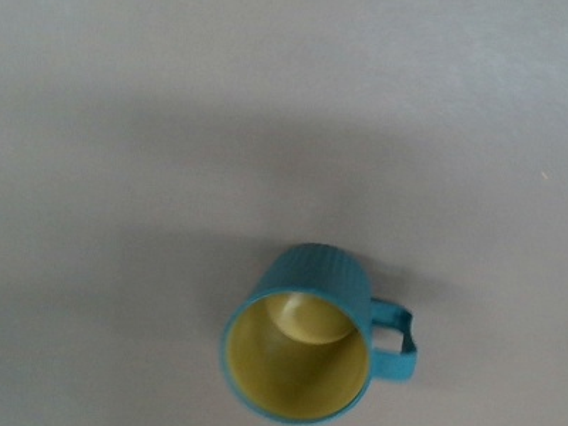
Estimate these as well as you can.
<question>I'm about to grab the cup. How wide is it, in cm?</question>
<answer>Roughly 9.6 cm.</answer>
